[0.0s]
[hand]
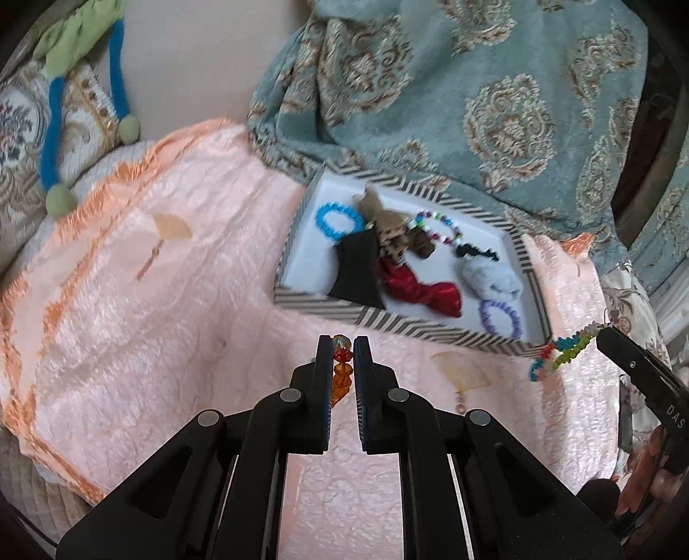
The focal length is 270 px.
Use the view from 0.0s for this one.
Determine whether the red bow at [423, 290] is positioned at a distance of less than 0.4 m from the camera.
Yes
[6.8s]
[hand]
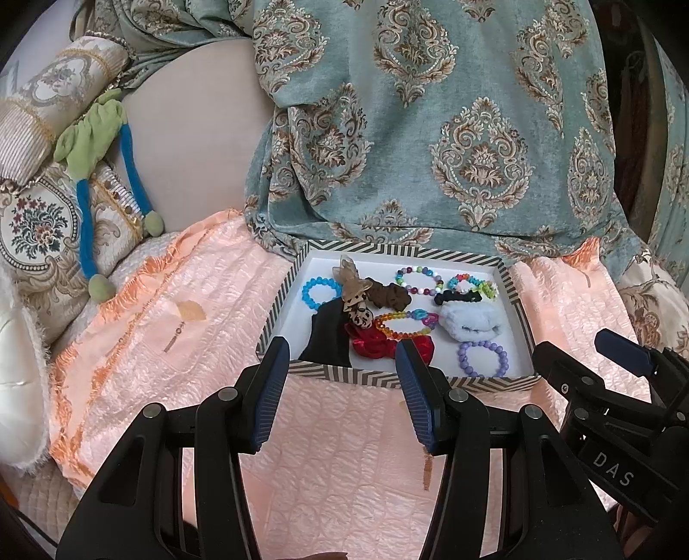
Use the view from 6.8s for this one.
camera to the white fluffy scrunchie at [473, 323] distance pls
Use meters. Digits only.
0.289
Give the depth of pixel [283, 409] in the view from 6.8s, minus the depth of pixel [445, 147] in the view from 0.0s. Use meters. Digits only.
-0.144
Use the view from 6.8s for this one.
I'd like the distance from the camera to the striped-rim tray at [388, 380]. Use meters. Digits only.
0.256
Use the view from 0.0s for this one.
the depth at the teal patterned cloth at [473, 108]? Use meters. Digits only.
0.352
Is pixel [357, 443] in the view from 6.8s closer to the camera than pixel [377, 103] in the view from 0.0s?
Yes
